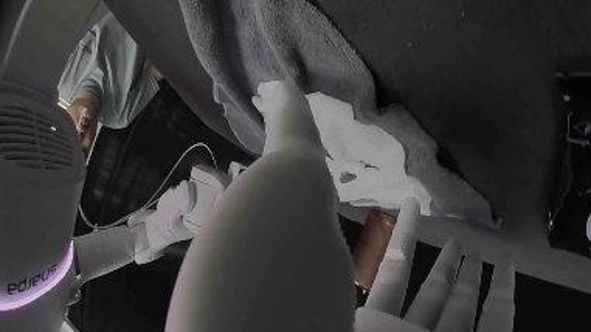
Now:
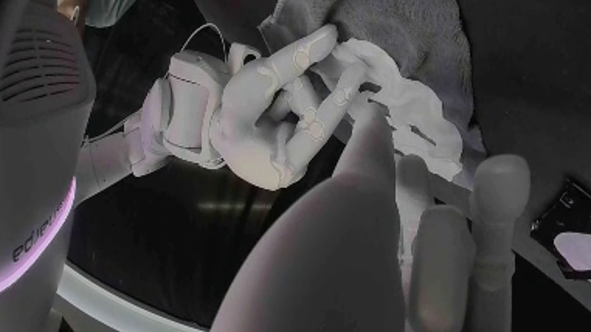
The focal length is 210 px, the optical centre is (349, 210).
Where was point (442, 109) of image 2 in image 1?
[354, 112]
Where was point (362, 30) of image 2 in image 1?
[255, 69]
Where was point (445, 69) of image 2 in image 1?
[317, 51]
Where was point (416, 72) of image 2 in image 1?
[309, 82]
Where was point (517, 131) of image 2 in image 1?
[435, 67]
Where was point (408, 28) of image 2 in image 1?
[262, 32]
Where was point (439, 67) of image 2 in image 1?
[313, 55]
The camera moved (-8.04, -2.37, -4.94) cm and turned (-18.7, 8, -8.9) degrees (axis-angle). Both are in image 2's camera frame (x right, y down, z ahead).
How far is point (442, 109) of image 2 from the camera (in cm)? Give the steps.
In image 1: (354, 112)
Lens distortion: too large to triangulate
Depth by eye ≈ 16.0 cm
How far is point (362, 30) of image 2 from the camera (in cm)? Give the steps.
In image 1: (255, 69)
Lens distortion: too large to triangulate
Depth by eye ≈ 14.0 cm
